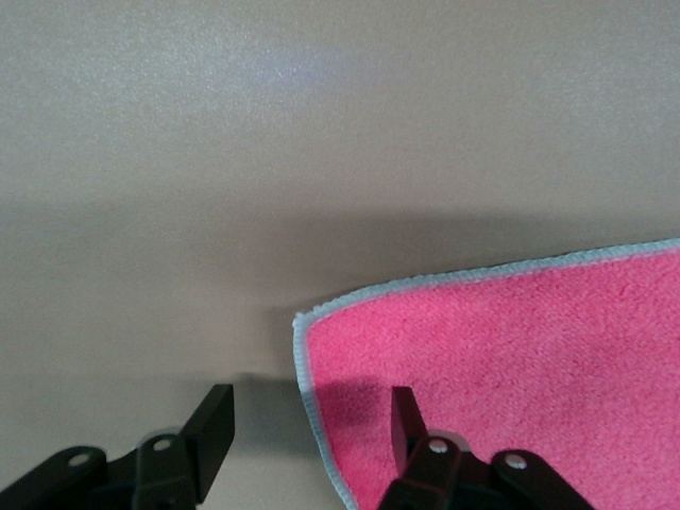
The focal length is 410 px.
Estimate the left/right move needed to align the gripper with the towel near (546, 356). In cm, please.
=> right by 9.2
